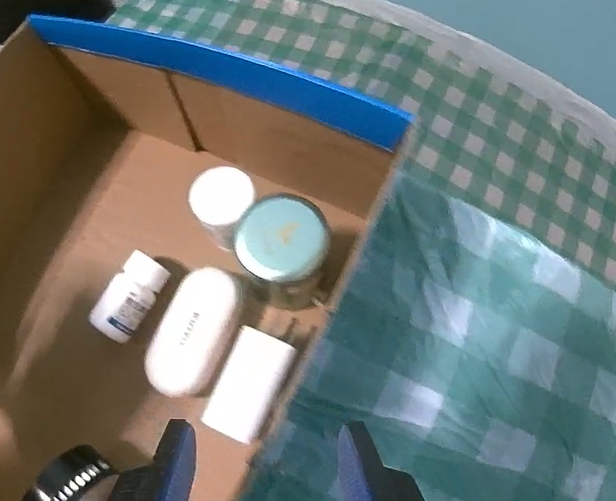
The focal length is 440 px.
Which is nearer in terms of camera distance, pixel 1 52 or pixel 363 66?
pixel 1 52

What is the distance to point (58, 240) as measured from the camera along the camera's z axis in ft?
0.871

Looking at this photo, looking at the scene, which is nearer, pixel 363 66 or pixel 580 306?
pixel 580 306

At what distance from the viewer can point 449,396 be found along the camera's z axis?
9.26 inches

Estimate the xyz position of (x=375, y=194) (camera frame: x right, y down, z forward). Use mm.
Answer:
(35, -30, 229)

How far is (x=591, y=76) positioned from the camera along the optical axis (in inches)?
23.31

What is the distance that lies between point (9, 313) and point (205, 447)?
0.164m

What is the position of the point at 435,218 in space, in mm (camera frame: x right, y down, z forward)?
(79, -22, 269)

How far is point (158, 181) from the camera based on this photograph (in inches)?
10.94

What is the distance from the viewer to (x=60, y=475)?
0.171m

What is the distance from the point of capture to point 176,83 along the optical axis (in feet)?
0.708

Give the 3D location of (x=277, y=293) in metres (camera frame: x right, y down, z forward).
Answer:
(-0.015, 0.020, 0.213)

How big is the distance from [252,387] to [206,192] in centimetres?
9.6

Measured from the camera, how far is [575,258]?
0.617m

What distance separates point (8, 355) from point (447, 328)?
0.280 metres

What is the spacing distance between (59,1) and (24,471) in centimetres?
111.1

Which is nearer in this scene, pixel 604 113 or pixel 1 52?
pixel 1 52

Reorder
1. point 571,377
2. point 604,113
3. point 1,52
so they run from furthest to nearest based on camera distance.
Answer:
point 604,113, point 571,377, point 1,52

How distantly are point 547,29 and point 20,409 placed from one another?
0.811 meters

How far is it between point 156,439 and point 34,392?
0.090 metres

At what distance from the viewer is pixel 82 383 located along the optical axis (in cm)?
23.6

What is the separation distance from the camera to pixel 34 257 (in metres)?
0.262

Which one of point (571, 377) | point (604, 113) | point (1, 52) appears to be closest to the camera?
point (1, 52)
